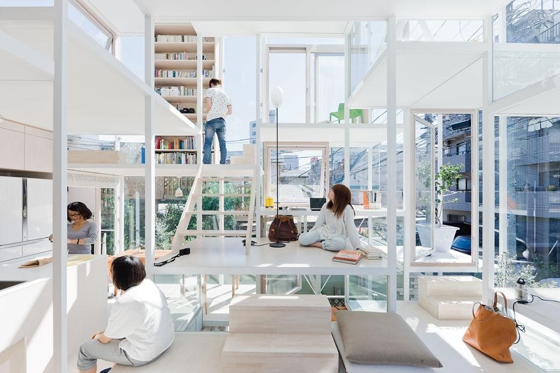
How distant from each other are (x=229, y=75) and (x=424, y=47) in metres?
3.95

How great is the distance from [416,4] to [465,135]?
2.83 m

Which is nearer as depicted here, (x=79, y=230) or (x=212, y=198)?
(x=79, y=230)

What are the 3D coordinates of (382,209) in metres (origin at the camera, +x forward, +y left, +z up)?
(4.48, -1.61, -0.36)

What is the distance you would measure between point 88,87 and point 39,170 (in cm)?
274

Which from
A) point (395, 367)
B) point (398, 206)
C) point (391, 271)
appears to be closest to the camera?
point (395, 367)

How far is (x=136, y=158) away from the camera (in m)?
6.42

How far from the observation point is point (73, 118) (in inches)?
127

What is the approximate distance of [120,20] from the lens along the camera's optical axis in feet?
18.2

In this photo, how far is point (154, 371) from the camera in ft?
6.06

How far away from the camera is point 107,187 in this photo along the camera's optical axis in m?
6.10

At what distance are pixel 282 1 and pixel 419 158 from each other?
3.35 metres

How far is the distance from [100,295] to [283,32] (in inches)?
169

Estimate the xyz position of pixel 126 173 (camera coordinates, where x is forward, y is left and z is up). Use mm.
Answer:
(5551, 3000, 256)

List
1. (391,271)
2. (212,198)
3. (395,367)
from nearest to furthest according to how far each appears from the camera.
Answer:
(395,367) → (391,271) → (212,198)

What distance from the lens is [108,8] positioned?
5199 millimetres

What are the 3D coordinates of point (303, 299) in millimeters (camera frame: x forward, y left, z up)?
(2242, -186, -890)

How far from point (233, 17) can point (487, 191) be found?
9.94ft

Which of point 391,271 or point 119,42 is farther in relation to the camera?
point 119,42

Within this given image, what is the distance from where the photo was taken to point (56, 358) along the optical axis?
1.25 metres

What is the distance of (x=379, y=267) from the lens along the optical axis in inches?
98.4

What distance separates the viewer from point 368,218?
5754mm

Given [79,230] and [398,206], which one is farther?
[398,206]
